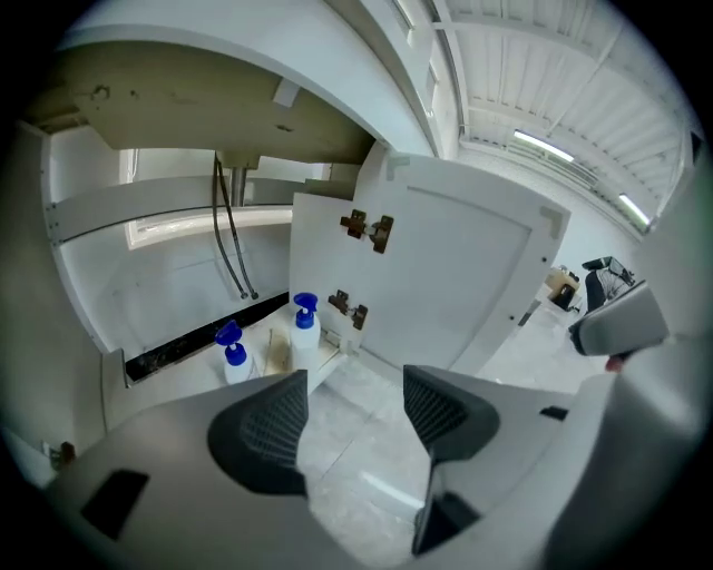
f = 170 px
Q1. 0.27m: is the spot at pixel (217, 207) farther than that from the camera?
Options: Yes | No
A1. Yes

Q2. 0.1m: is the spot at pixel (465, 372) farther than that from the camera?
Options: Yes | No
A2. Yes

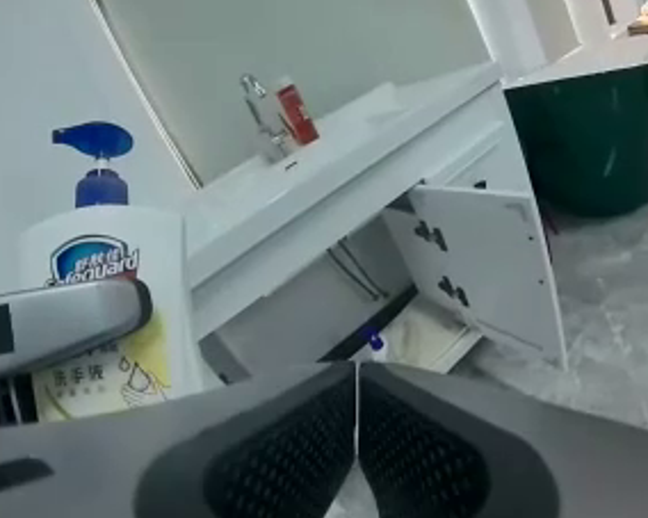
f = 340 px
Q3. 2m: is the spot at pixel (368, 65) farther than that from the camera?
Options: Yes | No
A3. No

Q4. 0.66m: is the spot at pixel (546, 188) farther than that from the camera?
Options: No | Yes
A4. Yes

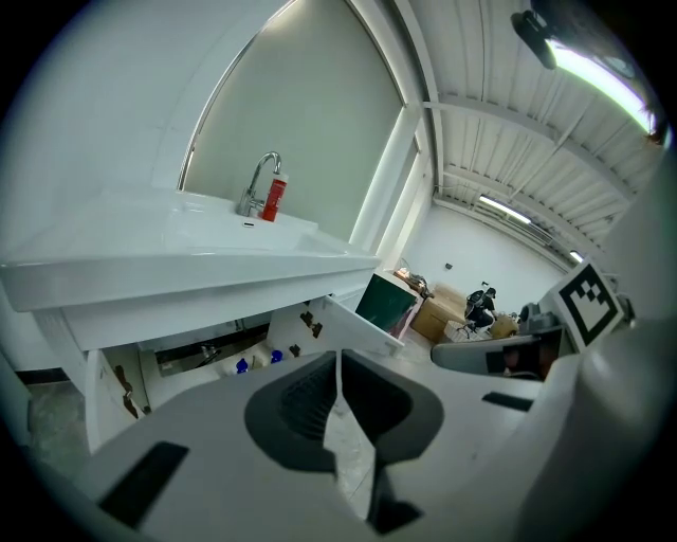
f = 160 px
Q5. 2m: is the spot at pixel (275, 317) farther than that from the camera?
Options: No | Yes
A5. No

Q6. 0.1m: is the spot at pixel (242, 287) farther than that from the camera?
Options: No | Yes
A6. Yes

